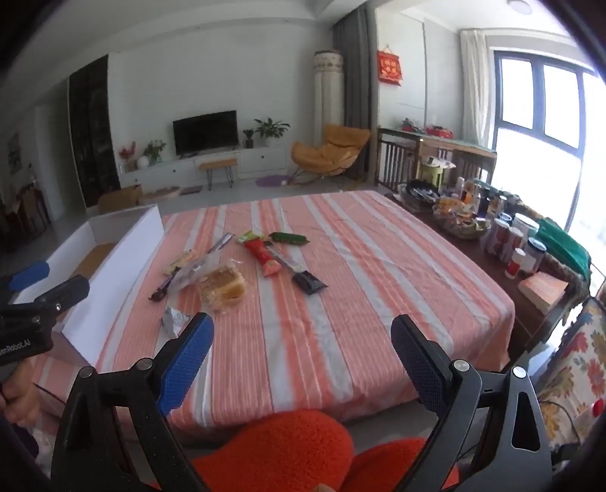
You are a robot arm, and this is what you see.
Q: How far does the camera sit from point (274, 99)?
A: 101.6 inches.
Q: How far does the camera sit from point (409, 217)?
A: 27.0 inches.
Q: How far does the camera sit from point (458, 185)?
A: 37.2 inches.
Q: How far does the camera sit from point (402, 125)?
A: 85.7 inches.
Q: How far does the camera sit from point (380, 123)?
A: 88.1 inches.
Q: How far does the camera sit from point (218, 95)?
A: 94.3 inches.
